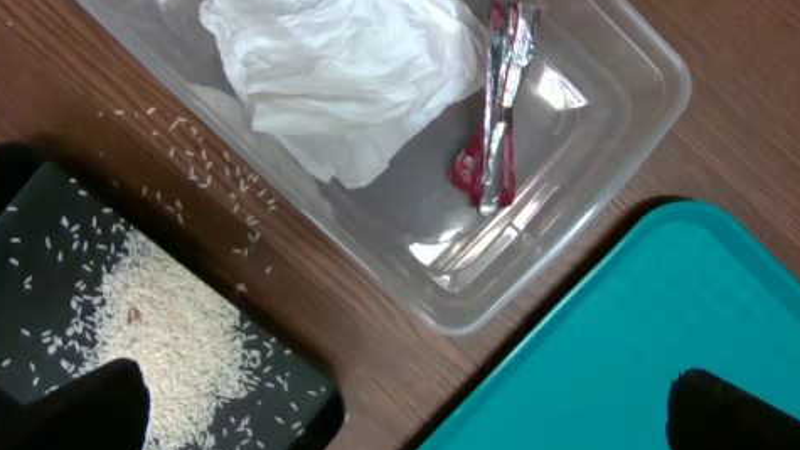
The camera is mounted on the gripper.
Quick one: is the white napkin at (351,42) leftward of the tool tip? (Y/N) Y
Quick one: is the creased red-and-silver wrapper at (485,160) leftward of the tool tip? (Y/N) N
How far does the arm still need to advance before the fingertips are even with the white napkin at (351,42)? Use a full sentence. The gripper's remaining advance to be level with the white napkin at (351,42) is 26.4 centimetres.
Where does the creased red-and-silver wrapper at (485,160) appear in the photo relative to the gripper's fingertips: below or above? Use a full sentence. In the photo, the creased red-and-silver wrapper at (485,160) is above the gripper's fingertips.
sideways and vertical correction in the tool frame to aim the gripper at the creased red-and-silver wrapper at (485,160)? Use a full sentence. To center the creased red-and-silver wrapper at (485,160) on the tool axis, the gripper moves 4.3 centimetres to the right and 5.2 centimetres down.
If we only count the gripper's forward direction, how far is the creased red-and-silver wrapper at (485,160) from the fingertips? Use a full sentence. Along where the gripper points, the separation between its tips and the creased red-and-silver wrapper at (485,160) is 23.4 centimetres.
